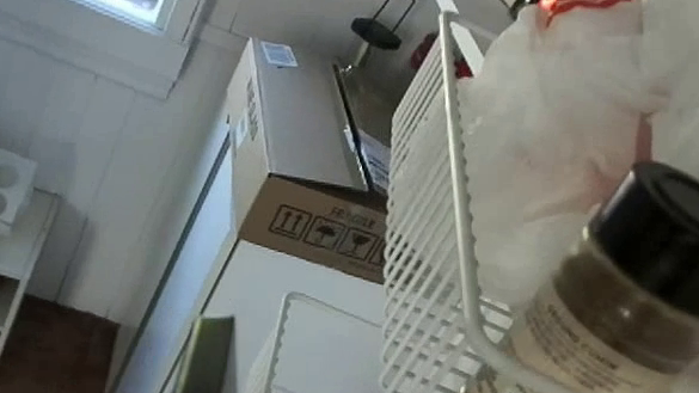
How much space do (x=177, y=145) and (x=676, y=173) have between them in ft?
5.137

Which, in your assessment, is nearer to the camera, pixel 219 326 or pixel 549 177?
pixel 219 326

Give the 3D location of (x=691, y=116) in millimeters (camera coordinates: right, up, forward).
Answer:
(105, 24, 276)

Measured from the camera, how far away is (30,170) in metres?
1.641

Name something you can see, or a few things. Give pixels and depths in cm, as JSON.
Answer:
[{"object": "container", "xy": [582, 338], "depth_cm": 23.5}]

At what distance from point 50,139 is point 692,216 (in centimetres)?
166.3

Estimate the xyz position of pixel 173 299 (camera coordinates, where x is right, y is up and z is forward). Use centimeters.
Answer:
(-28.7, -16.8, 140.9)

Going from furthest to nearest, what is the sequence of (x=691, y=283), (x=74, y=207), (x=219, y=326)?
(x=74, y=207)
(x=691, y=283)
(x=219, y=326)

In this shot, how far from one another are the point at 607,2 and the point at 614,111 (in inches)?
1.87

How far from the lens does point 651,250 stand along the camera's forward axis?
8.89 inches

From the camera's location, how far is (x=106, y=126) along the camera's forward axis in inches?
67.82

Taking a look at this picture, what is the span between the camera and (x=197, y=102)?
169.7cm

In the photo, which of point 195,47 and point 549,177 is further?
point 195,47

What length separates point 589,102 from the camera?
33.5 centimetres

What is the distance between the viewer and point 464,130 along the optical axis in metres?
0.351

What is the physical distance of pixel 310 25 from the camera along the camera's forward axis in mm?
1603

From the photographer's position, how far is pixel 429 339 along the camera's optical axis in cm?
26.8

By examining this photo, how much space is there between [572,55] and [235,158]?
98.5 cm
